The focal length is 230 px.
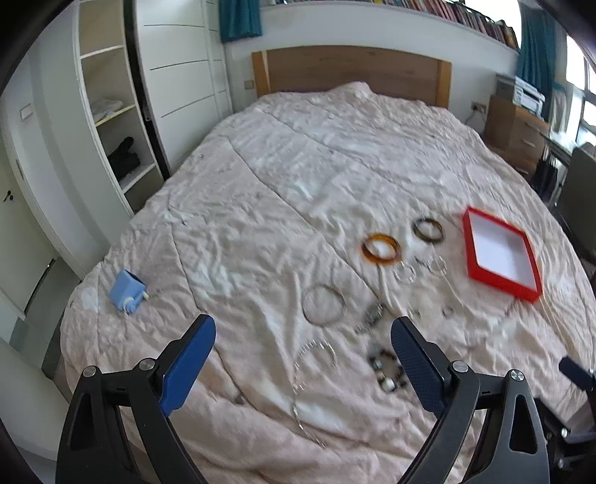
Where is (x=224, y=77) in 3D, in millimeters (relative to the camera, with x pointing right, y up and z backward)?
(-648, 1438, -1387)

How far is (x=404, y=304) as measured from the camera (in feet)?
1.118

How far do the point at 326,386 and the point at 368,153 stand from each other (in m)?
0.712

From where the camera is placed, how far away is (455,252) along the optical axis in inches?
15.65

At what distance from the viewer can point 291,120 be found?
1.006m

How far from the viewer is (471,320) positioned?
0.973ft

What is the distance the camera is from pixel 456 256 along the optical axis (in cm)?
39.0

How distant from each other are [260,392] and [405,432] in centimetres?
20.5

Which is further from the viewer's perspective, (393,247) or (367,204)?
(367,204)

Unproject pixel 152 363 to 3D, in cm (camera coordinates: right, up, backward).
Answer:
(-5.6, -4.1, -6.5)

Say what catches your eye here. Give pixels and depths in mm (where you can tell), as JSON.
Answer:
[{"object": "chain", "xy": [295, 387]}, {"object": "beaded bracelet", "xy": [386, 369]}, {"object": "small blue box", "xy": [127, 292], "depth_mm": 370}]

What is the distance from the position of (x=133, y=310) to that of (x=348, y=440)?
0.457m

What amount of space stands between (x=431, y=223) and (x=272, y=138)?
691mm

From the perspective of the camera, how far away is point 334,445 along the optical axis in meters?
0.212

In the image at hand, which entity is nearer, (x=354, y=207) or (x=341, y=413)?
(x=341, y=413)

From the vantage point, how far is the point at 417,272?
1.235ft

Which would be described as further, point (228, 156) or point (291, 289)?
point (228, 156)

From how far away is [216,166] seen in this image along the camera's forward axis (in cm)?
74.5
